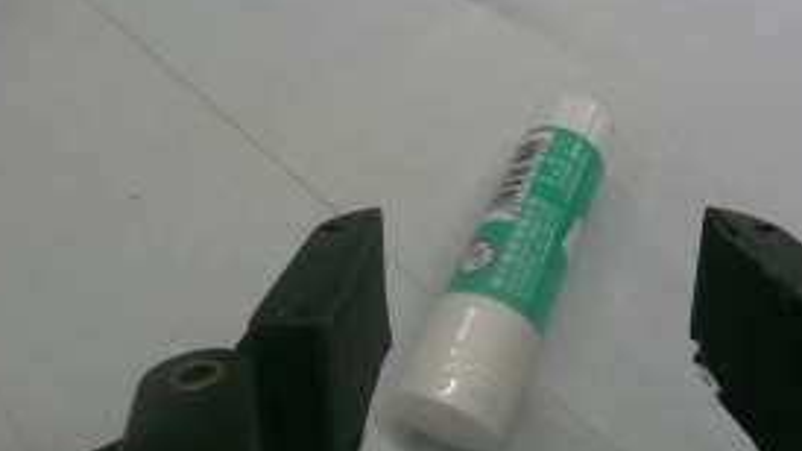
gripper opening for the glue stick @ (466,376) (mm) = 23
the glue stick @ (466,376) camera range (mm) = 130
